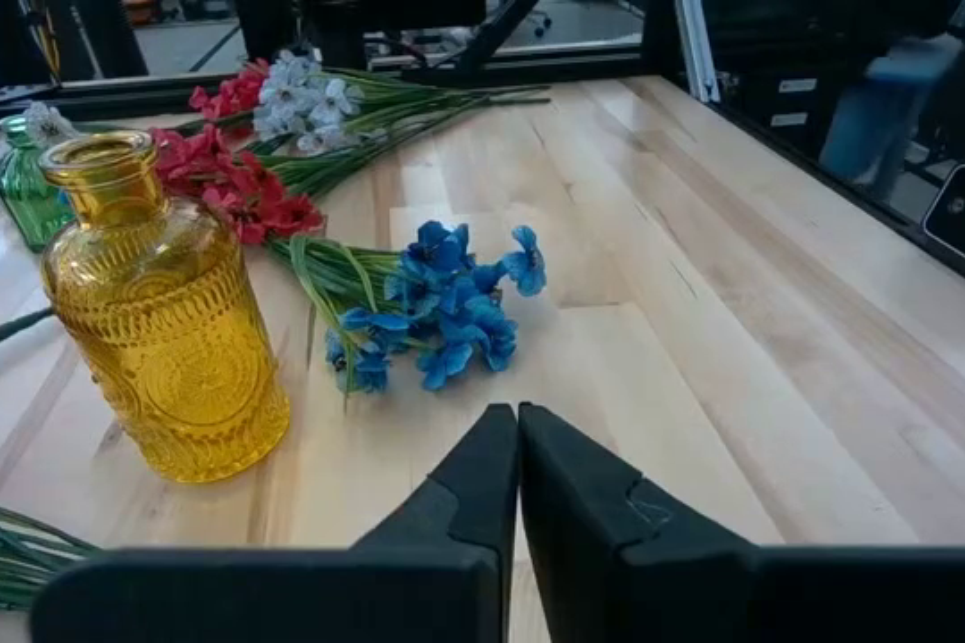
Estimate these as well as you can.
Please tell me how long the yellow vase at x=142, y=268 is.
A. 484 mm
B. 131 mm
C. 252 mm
B

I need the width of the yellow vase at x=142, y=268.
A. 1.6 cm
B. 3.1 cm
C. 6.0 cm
C

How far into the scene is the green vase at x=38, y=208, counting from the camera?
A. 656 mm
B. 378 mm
B

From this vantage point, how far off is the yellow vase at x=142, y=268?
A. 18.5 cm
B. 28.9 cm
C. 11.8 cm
A

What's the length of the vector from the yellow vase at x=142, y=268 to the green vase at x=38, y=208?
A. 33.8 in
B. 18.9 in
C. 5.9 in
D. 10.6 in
D

